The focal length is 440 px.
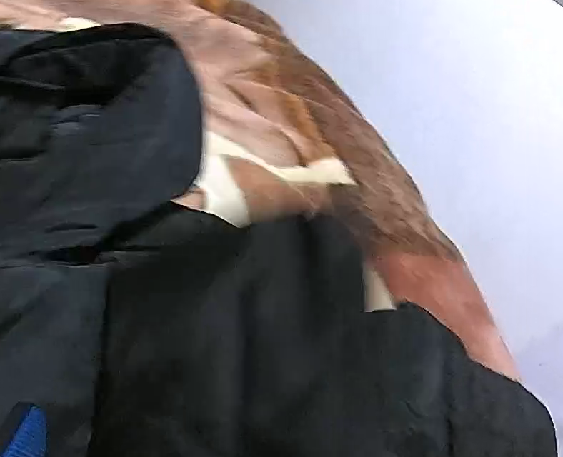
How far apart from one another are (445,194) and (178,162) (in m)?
1.18

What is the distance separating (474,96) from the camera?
1.25m

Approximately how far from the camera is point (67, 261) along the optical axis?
9.28 inches

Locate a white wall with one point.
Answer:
(540, 121)

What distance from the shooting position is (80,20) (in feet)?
1.65

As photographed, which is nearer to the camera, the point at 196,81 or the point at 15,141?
the point at 15,141

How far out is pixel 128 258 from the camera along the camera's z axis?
262 millimetres

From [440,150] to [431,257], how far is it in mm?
896

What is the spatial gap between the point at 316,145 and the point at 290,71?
204mm

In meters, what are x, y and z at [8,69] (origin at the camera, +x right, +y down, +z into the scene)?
(-0.209, -0.138, 0.289)

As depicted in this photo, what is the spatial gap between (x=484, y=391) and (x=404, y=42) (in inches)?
52.58

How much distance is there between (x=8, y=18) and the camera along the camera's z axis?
390mm

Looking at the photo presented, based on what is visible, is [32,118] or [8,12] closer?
[32,118]

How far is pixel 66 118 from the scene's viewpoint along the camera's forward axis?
0.890 ft

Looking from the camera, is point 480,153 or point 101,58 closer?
point 101,58

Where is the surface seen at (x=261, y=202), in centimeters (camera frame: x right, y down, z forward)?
(-2.0, -2.7, 45.5)

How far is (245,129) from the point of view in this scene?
21.92 inches

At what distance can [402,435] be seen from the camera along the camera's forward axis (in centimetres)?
28.0
